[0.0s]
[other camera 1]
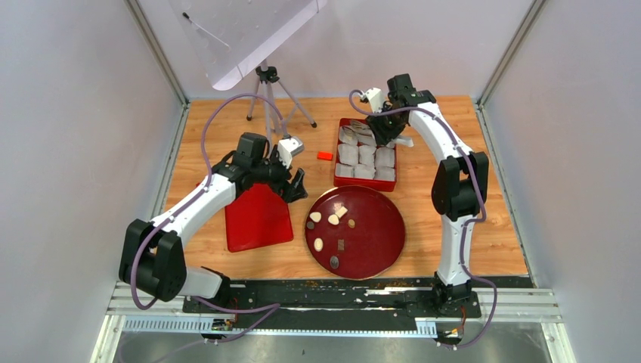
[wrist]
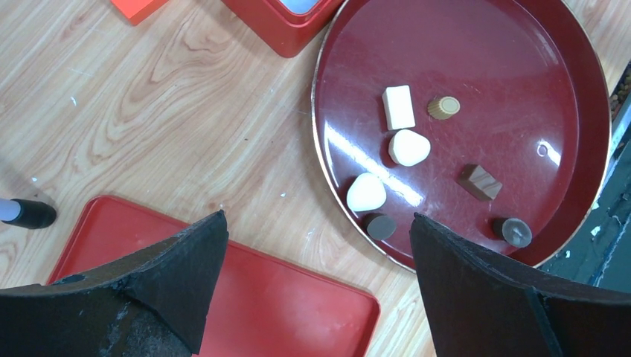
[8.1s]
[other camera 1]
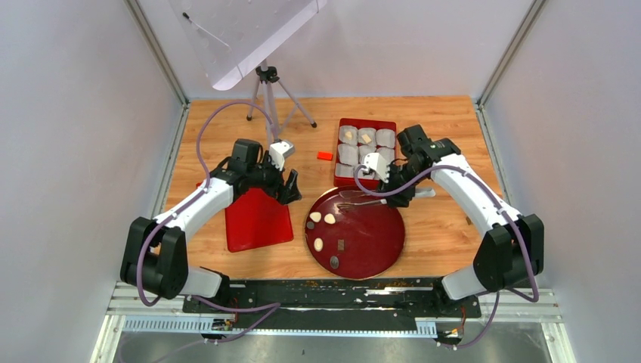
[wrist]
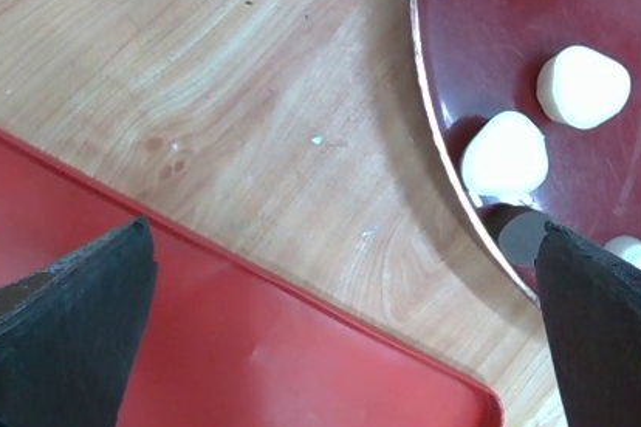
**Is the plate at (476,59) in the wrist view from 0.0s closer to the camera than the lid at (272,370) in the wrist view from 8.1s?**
no

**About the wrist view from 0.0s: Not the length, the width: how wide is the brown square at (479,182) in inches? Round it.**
1 inch

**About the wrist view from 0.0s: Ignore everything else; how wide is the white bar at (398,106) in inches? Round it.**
1 inch

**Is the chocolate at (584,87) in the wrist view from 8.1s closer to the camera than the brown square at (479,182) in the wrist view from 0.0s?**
yes

